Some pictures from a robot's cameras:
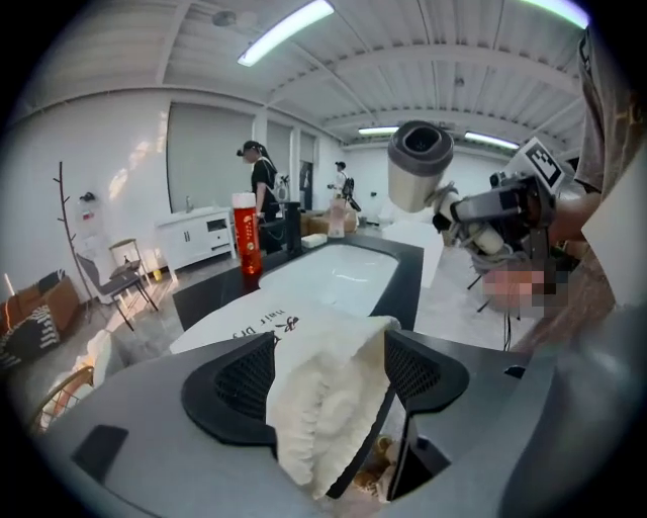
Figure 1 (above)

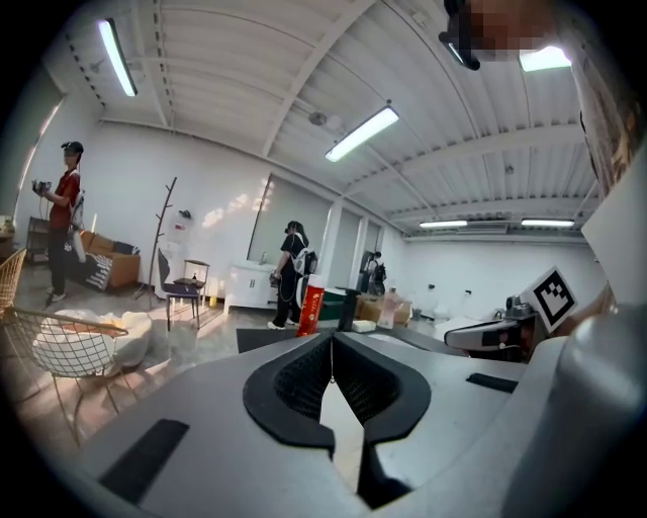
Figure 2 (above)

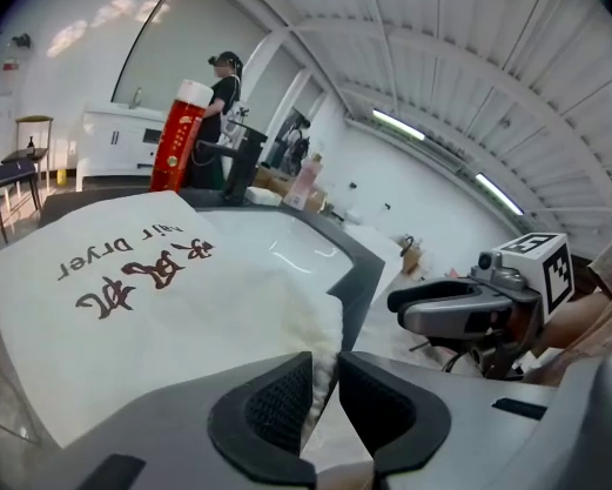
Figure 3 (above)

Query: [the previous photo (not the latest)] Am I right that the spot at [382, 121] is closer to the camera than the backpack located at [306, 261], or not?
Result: Yes
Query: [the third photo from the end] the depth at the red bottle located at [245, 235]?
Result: 0.35 metres
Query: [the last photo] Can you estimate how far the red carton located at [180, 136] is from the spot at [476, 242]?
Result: 5.21 metres
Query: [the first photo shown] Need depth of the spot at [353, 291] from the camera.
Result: 0.37 metres
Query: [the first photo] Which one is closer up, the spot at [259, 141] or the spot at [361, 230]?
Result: The spot at [259, 141]
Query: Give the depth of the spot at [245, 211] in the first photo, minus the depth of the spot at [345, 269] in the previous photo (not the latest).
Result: -3.51 metres
